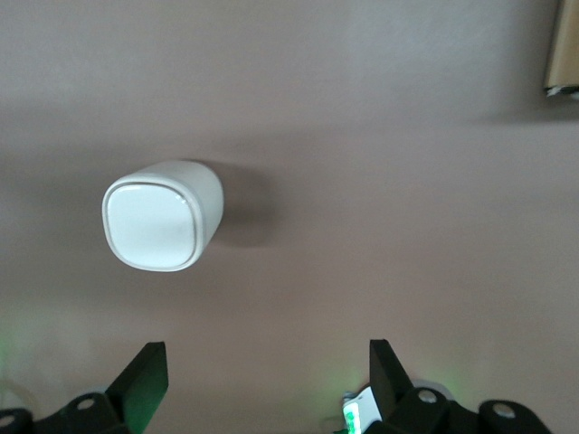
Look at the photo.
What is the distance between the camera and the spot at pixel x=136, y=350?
~703 millimetres.

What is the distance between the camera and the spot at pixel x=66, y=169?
~572 millimetres.

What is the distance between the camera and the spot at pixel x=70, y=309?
~679 millimetres.

